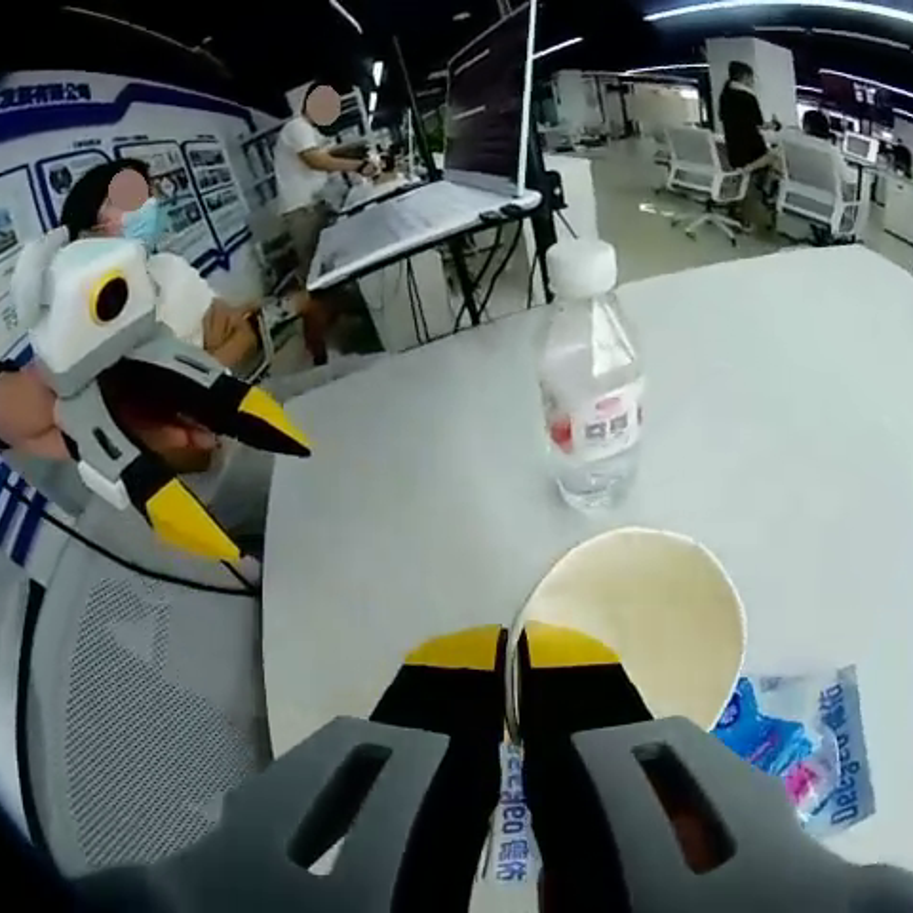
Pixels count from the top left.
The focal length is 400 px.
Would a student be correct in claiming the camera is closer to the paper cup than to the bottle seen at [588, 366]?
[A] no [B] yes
B
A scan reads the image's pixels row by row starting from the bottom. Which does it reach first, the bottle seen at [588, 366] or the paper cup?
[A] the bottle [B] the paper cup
B
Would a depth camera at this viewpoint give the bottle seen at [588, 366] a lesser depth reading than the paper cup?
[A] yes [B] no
B
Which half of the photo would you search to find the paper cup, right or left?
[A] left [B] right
B
